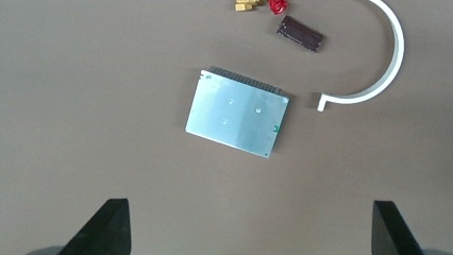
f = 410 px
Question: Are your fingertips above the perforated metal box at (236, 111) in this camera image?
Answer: No.

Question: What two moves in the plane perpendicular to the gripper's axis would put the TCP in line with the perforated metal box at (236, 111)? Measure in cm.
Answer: Left 4.8 centimetres, down 3.8 centimetres.

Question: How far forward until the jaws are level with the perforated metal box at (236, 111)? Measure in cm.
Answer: 42.5 centimetres.

